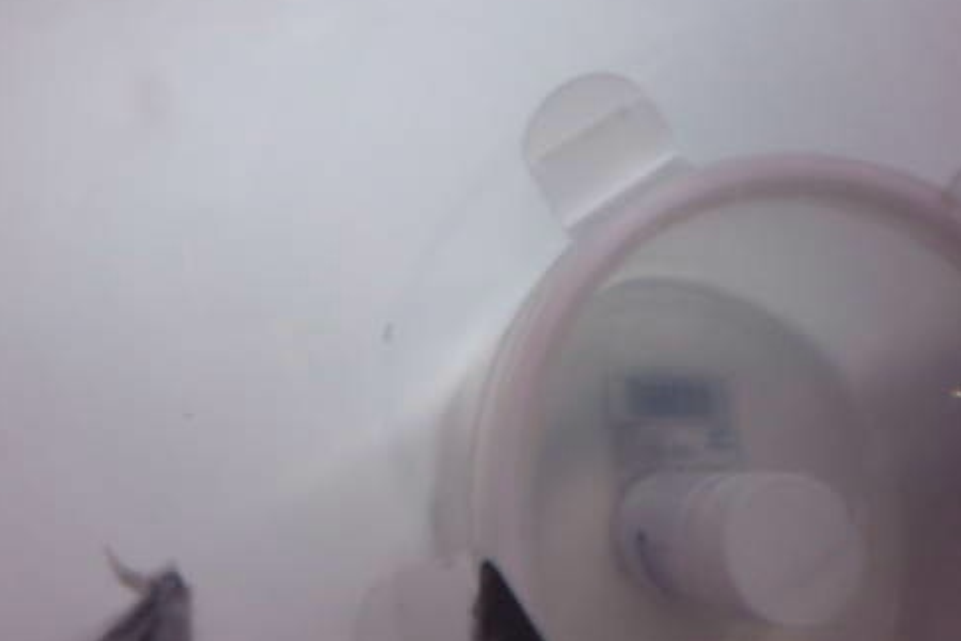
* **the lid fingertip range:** 22.0 cm
